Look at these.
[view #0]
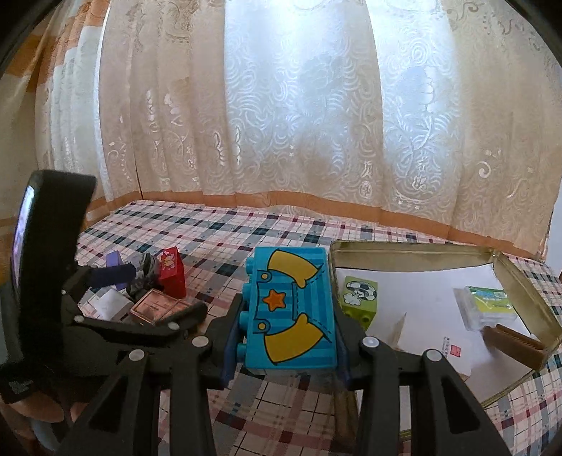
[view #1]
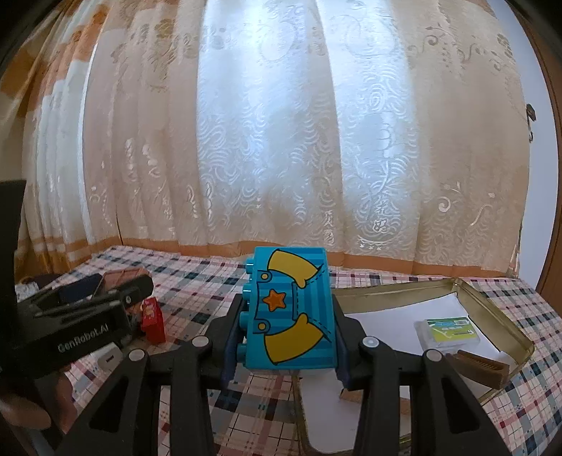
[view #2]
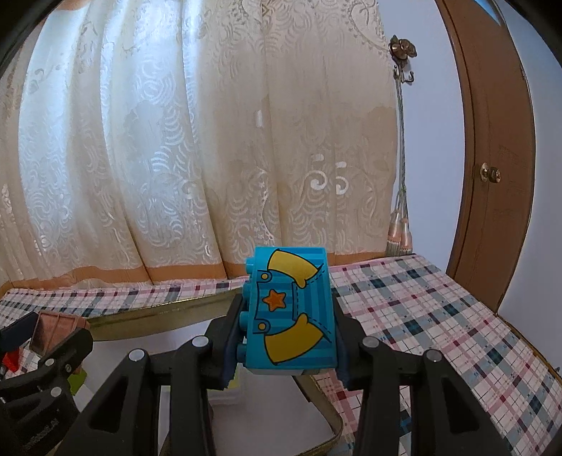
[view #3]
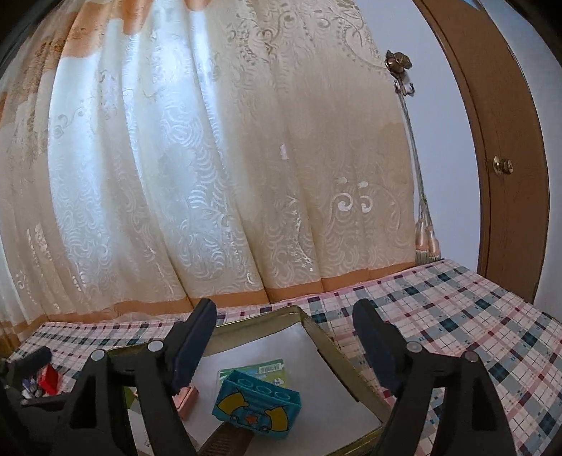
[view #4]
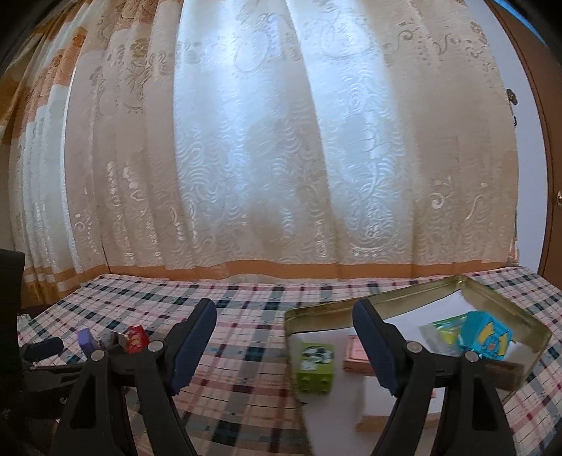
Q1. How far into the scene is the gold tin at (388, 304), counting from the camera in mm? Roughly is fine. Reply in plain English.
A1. The gold tin at (388, 304) appears at a camera distance of 247 mm.

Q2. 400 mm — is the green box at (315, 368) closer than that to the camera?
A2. Yep

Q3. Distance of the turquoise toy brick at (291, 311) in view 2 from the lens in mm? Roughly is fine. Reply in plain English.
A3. Along the camera's viewing axis, the turquoise toy brick at (291, 311) in view 2 is 92 mm out.

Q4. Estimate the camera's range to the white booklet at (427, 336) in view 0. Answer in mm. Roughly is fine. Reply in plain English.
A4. Looking through the camera, the white booklet at (427, 336) in view 0 is about 132 mm away.

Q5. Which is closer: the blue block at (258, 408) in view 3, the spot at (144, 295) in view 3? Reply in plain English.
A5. Of the blue block at (258, 408) in view 3 and the spot at (144, 295) in view 3, the camera is closer to the blue block at (258, 408) in view 3.

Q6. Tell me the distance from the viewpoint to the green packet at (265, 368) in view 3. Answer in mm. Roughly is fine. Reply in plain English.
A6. The green packet at (265, 368) in view 3 lies at roughly 189 mm from the camera.

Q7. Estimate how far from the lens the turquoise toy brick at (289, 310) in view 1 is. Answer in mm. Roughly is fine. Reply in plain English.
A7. The depth of the turquoise toy brick at (289, 310) in view 1 is 92 mm.

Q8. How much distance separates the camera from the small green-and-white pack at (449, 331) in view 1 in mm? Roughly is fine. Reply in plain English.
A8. By my estimate, the small green-and-white pack at (449, 331) in view 1 is 185 mm from the camera.

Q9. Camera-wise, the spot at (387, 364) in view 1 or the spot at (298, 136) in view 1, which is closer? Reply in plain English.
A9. In the comparison between the spot at (387, 364) in view 1 and the spot at (298, 136) in view 1, the closer to the camera is the spot at (387, 364) in view 1.

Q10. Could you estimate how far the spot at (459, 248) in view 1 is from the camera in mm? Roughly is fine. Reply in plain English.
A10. The depth of the spot at (459, 248) in view 1 is 345 mm.

